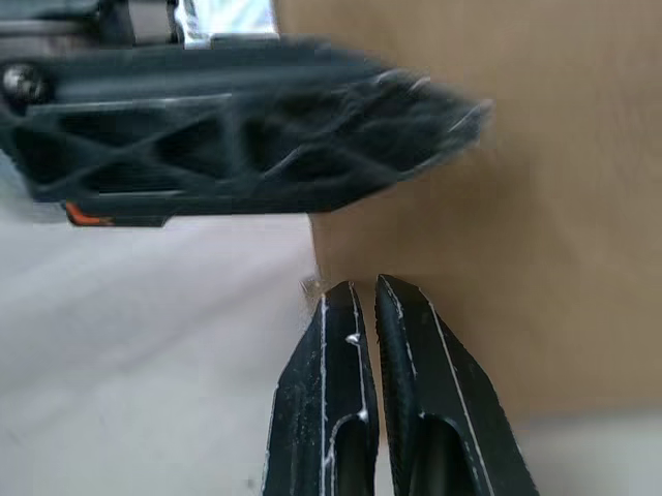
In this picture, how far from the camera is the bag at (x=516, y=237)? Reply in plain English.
Measured from the camera, the bag at (x=516, y=237) is 8.8 cm away.
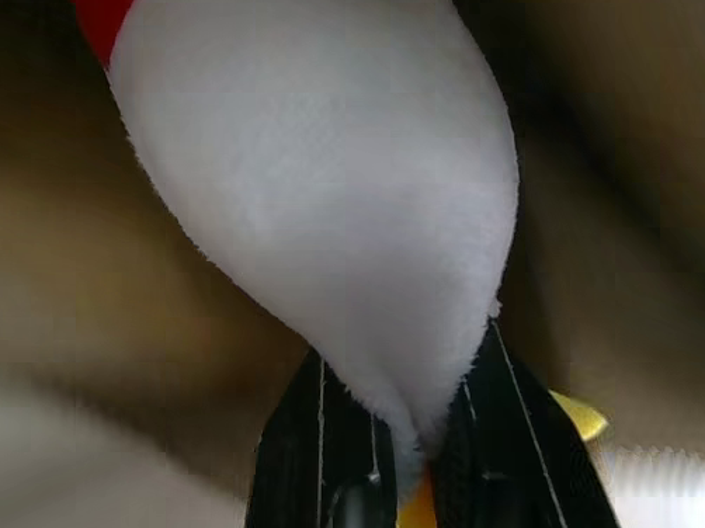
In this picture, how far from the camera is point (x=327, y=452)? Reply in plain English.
Measured from the camera, point (x=327, y=452) is 6.0 cm away.
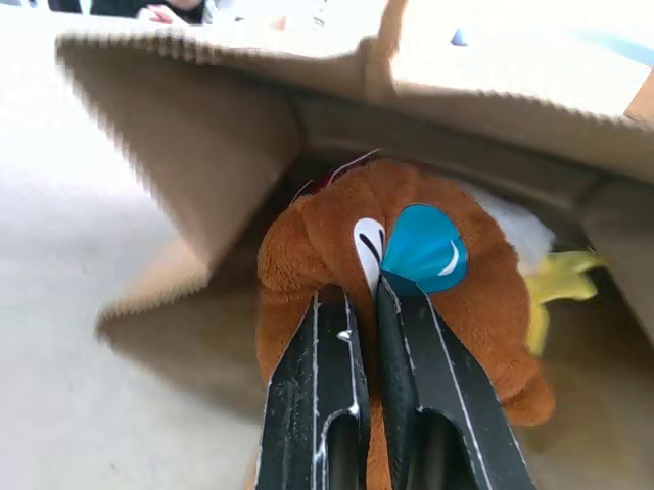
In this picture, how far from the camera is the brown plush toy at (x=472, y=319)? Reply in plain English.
Measured from the camera, the brown plush toy at (x=472, y=319) is 10.6 cm away.
